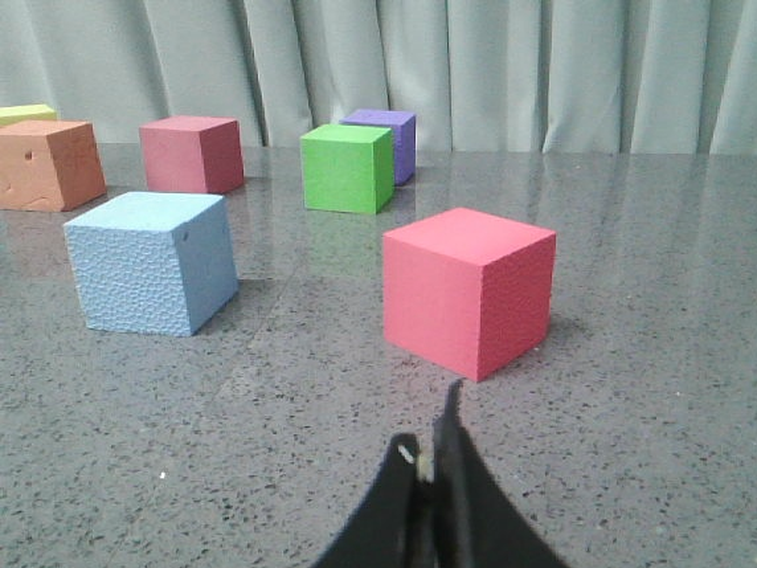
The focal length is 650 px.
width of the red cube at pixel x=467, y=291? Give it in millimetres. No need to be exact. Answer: Approximately 85 mm.
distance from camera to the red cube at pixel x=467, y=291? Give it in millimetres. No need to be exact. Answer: Approximately 289 mm.
